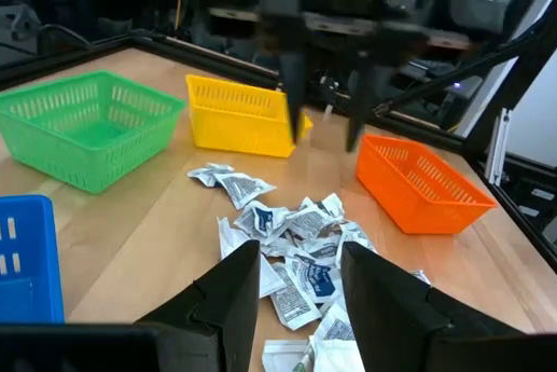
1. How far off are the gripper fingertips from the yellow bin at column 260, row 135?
Around 33.4 cm to the yellow bin at column 260, row 135.
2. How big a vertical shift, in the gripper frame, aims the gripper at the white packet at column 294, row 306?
Around 10.4 cm down, I think.
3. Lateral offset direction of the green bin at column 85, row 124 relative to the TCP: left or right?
The answer is left.
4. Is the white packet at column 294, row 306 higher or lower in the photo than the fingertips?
The white packet at column 294, row 306 is lower in the photo.
